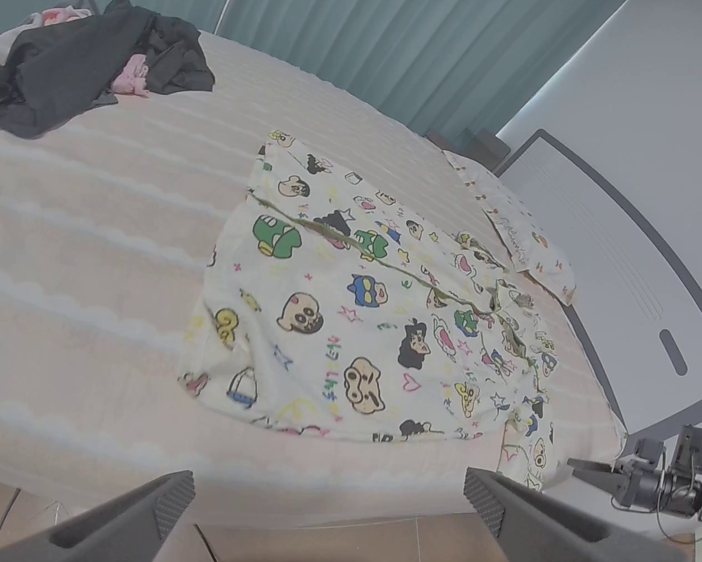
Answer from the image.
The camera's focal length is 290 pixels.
Query: Let me know the depth of pixel 535,152.
[A] 35.4 inches [B] 53.4 inches
Result: B
Query: How far into the scene is pixel 129,182, counting from the camera?
[A] 9.4 inches [B] 16.5 inches
Result: A
Query: Compute the depth of pixel 130,273 in camera coordinates.
[A] 12.2 inches [B] 7.1 inches [C] 4.2 inches
Result: B
Query: Could you estimate how far pixel 315,239 is from the camera?
[A] 11.5 inches [B] 22.2 inches
Result: A
Query: Depth to pixel 432,273, please.
[A] 9.8 inches [B] 17.0 inches
Result: B
Query: Find the distance between pixel 546,299 and the camera.
[A] 60.3 inches [B] 33.3 inches
Result: B
